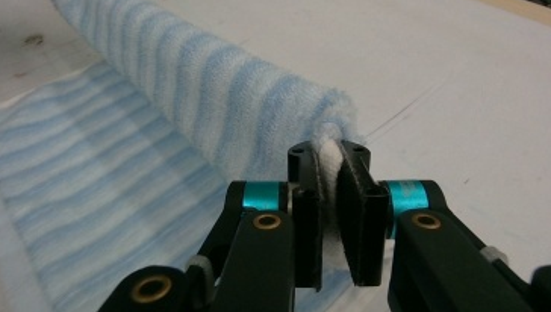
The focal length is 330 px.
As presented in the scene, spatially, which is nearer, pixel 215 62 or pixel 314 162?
pixel 314 162

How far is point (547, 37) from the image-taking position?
10.04 inches

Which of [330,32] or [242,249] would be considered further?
[330,32]

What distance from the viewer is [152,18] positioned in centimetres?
18.6

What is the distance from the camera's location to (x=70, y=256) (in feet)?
0.56

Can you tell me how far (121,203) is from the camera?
0.621ft

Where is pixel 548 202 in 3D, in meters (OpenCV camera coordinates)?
(0.145, 0.024, 0.166)

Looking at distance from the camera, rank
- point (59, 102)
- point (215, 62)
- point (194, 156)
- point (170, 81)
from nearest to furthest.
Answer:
point (215, 62) → point (170, 81) → point (194, 156) → point (59, 102)

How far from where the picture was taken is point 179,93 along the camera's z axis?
17.8cm

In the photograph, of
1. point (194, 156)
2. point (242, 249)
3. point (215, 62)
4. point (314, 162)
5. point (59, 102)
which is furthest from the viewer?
point (59, 102)

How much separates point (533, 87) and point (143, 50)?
0.26 m

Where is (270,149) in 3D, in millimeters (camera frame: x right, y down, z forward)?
(-2, -2, 117)

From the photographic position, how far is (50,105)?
25.1 cm

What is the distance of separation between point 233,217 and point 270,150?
44mm

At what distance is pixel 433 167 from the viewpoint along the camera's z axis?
7.34 inches

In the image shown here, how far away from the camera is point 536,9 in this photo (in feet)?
0.92

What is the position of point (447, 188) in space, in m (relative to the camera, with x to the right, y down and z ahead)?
(0.095, 0.018, 0.177)

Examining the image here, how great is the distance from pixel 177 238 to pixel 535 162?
20.4cm

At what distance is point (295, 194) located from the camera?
0.08 m

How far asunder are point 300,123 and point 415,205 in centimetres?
4.2

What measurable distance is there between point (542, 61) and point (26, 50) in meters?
0.43

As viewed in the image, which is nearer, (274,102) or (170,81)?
(274,102)

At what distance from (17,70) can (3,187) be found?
0.13 m
